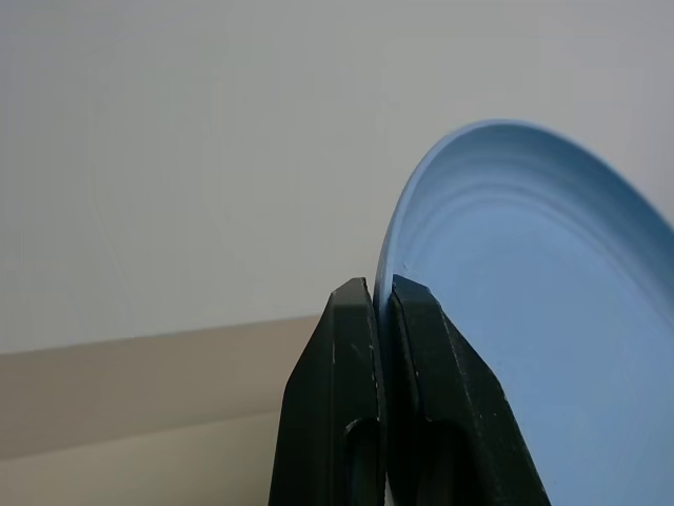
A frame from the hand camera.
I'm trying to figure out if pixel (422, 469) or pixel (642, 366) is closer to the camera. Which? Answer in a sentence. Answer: Pixel (422, 469) is nearer the lens.
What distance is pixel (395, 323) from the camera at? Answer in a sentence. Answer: I'd say 7.8 cm.
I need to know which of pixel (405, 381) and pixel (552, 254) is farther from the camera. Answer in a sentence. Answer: I think pixel (552, 254).
